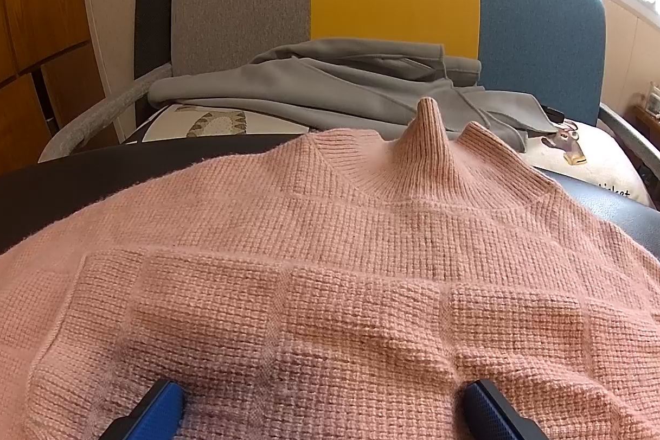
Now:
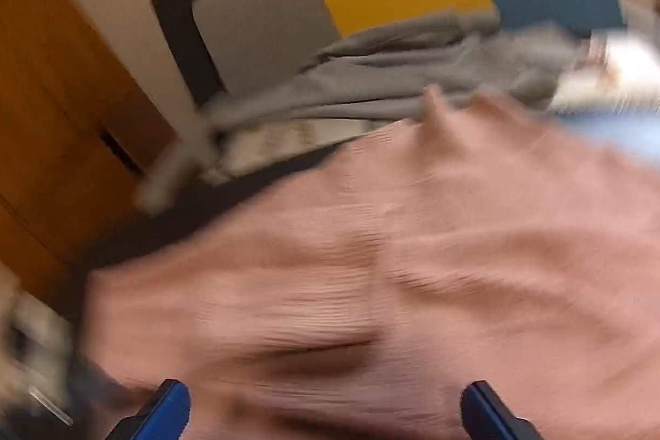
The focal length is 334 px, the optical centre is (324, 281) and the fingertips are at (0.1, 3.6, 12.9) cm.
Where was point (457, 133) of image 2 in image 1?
[452, 160]
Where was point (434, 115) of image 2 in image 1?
[428, 132]
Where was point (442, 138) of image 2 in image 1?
[434, 161]
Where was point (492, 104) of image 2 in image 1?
[493, 140]
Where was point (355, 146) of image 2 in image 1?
[312, 140]
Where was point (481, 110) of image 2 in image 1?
[478, 144]
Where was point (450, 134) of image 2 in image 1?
[445, 159]
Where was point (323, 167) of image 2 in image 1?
[271, 153]
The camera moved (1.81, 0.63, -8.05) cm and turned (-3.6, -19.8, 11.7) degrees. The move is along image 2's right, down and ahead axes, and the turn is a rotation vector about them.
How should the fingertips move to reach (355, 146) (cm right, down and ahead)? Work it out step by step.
Match in image 1: (312, 140)
Lens distortion: small
With the camera's turn undone = (312, 140) rotated by (3.6, 19.8, -11.7) degrees = (398, 103)
Disparity in x = 398 − 355 = 43 px
Pixels from centre = 398 − 324 = 74 px
Depth = (focal length × move right − pixels from centre × move ahead) / disparity = (334 × 1.81 − 74 × (-8.05)) / 43 = (604.54 − (-595.7)) / 43 = 1200.24 / 43 = 27.9 cm
Right of the camera ≈ 2.8 cm
Down from the camera ≈ -12.0 cm
Offset = (right, down, depth) − fingertips = (2.8, -12.0, 27.9) − (0.1, 3.6, 12.9) = (2.7, -15.6, 15.0) cm
Between the fingers? no
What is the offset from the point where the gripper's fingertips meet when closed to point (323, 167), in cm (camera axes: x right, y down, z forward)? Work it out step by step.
Match in image 1: (271, 153)
Lens distortion: too large to triangulate
Depth by eye ≈ 28.0 cm
Right of the camera ≈ -0.1 cm
Down from the camera ≈ -9.9 cm
Offset = (right, down, depth) − fingertips = (-0.1, -9.9, 28.0) − (0.1, 3.6, 12.9) = (-0.2, -13.5, 15.1) cm
Between the fingers? no
